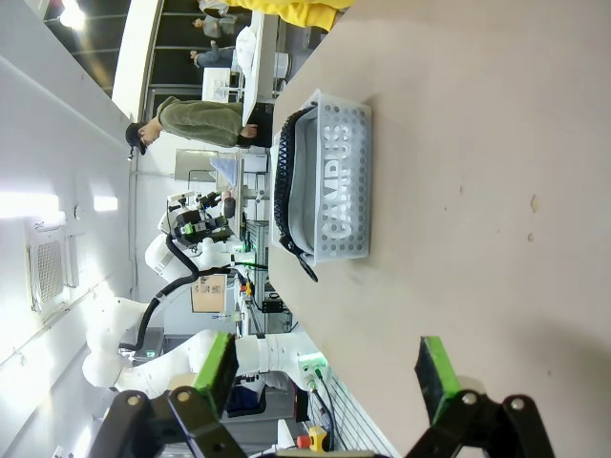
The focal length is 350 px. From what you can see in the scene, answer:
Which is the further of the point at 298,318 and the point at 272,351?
the point at 272,351

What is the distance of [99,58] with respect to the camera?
397.4cm

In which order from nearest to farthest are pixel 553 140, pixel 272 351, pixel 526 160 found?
pixel 553 140
pixel 526 160
pixel 272 351

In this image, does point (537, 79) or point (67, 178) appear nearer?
point (537, 79)

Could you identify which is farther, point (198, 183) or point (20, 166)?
point (198, 183)

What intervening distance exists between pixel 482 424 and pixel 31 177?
114.83 inches

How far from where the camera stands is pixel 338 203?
0.426 metres

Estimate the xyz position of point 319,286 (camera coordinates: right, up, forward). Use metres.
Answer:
(0.024, -0.094, 0.630)

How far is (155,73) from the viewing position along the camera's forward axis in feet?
14.451

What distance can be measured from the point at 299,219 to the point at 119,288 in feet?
14.791

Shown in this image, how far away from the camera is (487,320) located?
0.231 m

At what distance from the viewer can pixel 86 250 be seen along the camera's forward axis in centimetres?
309.7

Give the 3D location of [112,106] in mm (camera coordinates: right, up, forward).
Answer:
(-2350, 1564, 3513)

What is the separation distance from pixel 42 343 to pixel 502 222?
2978 mm

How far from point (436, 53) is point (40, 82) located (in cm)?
288.7

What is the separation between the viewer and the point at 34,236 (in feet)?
6.743

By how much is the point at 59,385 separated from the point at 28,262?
1.172m

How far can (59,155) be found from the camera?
2.451m

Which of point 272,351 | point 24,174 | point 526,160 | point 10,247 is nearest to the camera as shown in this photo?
point 526,160

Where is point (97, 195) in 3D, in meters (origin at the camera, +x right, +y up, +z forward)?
(-2.371, 0.460, 3.412)

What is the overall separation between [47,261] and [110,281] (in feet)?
5.257

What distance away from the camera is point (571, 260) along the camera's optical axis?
161 millimetres

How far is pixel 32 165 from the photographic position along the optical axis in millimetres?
2012
